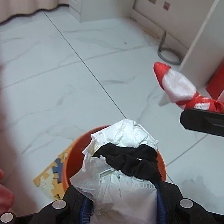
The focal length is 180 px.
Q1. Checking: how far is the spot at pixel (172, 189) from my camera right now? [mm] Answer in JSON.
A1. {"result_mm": 86}

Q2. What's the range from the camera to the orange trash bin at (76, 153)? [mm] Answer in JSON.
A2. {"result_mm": 365}

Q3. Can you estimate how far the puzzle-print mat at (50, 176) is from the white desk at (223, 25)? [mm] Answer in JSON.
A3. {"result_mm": 970}

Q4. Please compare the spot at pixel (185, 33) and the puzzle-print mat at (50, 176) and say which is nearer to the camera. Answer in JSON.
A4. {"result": "puzzle-print mat at (50, 176)"}

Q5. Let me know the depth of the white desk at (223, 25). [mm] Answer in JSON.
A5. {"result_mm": 600}

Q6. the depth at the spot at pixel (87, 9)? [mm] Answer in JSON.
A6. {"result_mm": 1336}

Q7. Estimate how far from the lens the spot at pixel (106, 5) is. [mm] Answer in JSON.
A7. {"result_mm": 1390}

